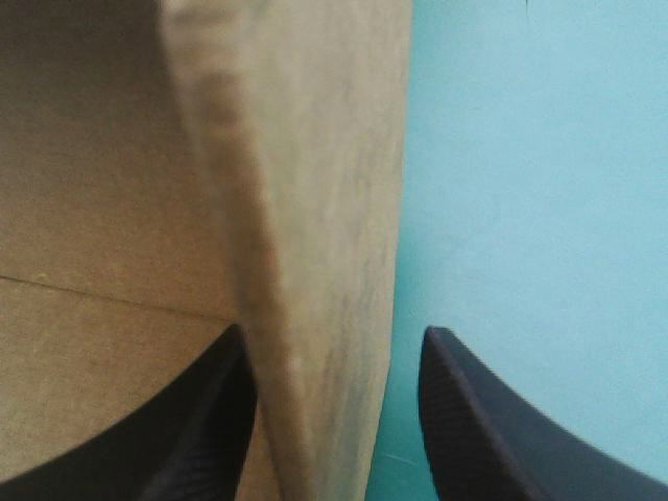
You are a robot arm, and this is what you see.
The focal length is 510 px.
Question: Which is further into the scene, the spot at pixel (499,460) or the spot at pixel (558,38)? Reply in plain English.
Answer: The spot at pixel (558,38) lies farther out.

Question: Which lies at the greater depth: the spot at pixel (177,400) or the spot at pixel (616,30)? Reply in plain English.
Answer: The spot at pixel (616,30) is the more distant one.

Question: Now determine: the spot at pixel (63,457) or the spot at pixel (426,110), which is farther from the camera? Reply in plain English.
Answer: The spot at pixel (426,110), it's more distant.

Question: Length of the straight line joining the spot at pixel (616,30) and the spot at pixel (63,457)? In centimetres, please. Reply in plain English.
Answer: I get 28.0 centimetres.

